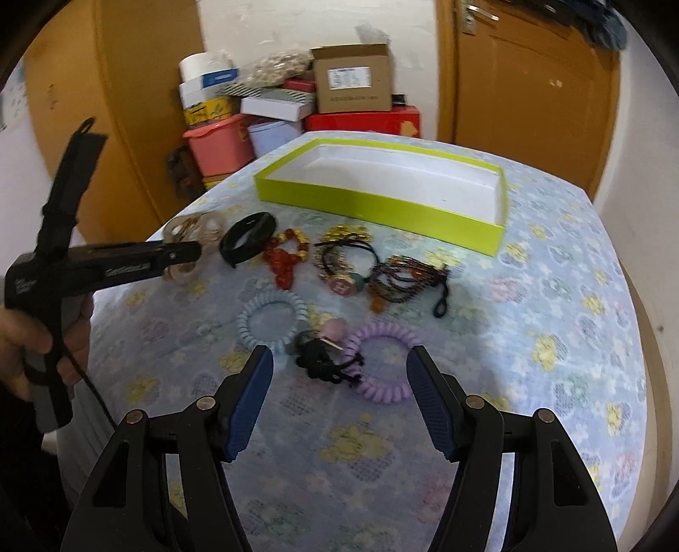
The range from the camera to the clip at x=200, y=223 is 21.9 centimeters.
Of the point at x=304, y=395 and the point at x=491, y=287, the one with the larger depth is the point at x=491, y=287.
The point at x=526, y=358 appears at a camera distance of 13.8 centimeters.
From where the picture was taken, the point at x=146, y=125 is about 56.8 centimeters away.
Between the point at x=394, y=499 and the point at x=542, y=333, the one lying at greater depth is the point at x=542, y=333.
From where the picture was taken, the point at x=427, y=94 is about 75.6 centimeters away.
